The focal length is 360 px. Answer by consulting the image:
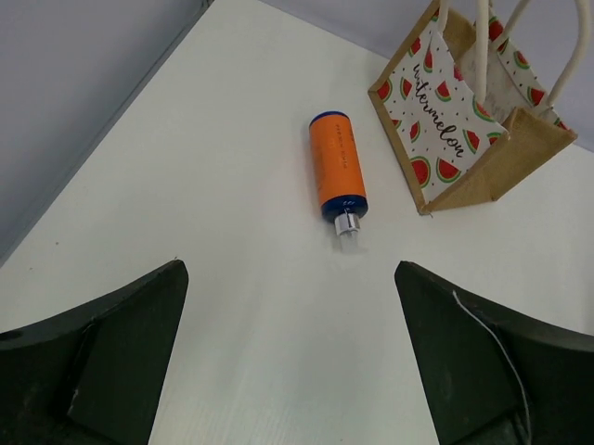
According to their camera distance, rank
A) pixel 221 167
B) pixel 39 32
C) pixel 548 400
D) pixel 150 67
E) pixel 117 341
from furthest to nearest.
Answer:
pixel 150 67 → pixel 221 167 → pixel 39 32 → pixel 117 341 → pixel 548 400

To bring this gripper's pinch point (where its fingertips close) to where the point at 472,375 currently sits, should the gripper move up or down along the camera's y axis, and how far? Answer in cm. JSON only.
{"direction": "down", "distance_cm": 1.8}

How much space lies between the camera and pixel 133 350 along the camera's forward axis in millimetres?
101

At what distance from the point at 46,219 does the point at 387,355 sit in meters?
0.393

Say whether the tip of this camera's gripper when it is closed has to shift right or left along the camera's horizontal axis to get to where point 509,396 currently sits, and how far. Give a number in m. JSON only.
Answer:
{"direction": "right", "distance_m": 0.045}

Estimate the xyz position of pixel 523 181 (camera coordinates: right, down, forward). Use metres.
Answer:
(0.360, -0.071, 0.572)

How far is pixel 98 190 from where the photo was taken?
40.3cm

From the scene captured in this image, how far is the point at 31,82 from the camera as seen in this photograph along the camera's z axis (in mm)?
345

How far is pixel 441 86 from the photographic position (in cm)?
43.1

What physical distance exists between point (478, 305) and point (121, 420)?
10.0cm

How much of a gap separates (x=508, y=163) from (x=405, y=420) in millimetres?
319

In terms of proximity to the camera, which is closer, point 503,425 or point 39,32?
point 503,425

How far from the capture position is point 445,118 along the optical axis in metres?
0.434

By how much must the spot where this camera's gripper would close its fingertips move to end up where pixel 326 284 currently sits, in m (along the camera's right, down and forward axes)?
(0.034, 0.048, 0.269)

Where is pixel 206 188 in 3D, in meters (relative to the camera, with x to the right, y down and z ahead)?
(-0.110, -0.045, 0.435)

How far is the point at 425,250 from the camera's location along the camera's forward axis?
0.470m

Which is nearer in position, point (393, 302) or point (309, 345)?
point (309, 345)

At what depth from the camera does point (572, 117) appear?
622 millimetres

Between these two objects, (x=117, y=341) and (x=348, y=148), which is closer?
(x=117, y=341)

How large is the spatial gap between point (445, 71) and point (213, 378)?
0.421m

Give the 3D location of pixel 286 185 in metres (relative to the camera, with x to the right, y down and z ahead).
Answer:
(-0.015, -0.051, 0.464)

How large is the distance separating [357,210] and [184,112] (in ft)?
0.859

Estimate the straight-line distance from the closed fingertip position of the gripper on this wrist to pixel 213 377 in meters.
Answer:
0.251

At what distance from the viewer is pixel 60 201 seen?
1.272 feet

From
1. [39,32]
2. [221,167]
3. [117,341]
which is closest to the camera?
[117,341]

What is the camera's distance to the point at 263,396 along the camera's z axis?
0.352 metres

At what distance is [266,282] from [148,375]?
0.292 metres
